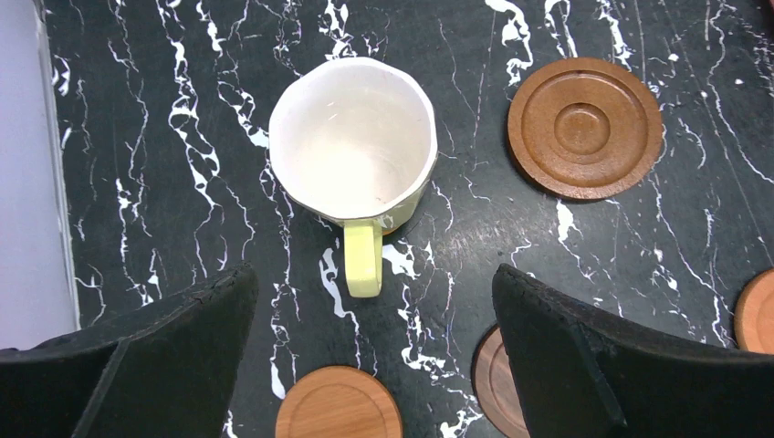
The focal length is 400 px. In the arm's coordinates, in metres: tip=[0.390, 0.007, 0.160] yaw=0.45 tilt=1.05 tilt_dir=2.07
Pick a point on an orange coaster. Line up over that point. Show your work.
Orange coaster: pixel (753, 319)
Going straight down, the gripper lands at: (382, 275)
Error right in the picture ~ 0.242 m
Error up in the picture ~ -0.025 m
Picture right, in the arm's axes = (cos(yaw), sin(yaw)) = (cos(0.45), sin(0.45)) = (0.900, 0.435)
Picture up, in the arm's axes = (-sin(yaw), cos(yaw)) = (-0.435, 0.900)
Move = error right * picture right + error up * picture up = 0.242 * (0.900, 0.435) + (-0.025) * (-0.435, 0.900) = (0.229, 0.083) m
New position = tip + move = (0.390, 0.007) + (0.229, 0.083) = (0.619, 0.090) m
Length of the move = sqrt(0.229**2 + 0.083**2) = 0.244 m
Lined up before the move (within 0.02 m)? 0.244 >= 0.02, so no
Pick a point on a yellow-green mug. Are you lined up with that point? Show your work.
Yellow-green mug: pixel (353, 140)
Going straight down, the gripper lands at: (382, 275)
Error right in the picture ~ -0.018 m
Error up in the picture ~ 0.076 m
Picture right, in the arm's axes = (cos(yaw), sin(yaw)) = (cos(0.45), sin(0.45)) = (0.900, 0.435)
Picture up, in the arm's axes = (-sin(yaw), cos(yaw)) = (-0.435, 0.900)
Move = error right * picture right + error up * picture up = -0.018 * (0.900, 0.435) + 0.076 * (-0.435, 0.900) = (-0.049, 0.061) m
New position = tip + move = (0.390, 0.007) + (-0.049, 0.061) = (0.341, 0.068) m
Length of the move = sqrt((-0.049)**2 + 0.061**2) = 0.078 m
Lined up (within 0.02 m)? 0.078 >= 0.02, so no
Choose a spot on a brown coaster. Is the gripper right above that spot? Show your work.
Brown coaster: pixel (584, 114)
Going straight down, the gripper lands at: (382, 275)
Error right in the picture ~ 0.145 m
Error up in the picture ~ 0.124 m
Picture right, in the arm's axes = (cos(yaw), sin(yaw)) = (cos(0.45), sin(0.45)) = (0.900, 0.435)
Picture up, in the arm's axes = (-sin(yaw), cos(yaw)) = (-0.435, 0.900)
Move = error right * picture right + error up * picture up = 0.145 * (0.900, 0.435) + 0.124 * (-0.435, 0.900) = (0.077, 0.175) m
New position = tip + move = (0.390, 0.007) + (0.077, 0.175) = (0.467, 0.182) m
Length of the move = sqrt(0.077**2 + 0.175**2) = 0.191 m
Lined up (within 0.02 m)? 0.191 >= 0.02, so no
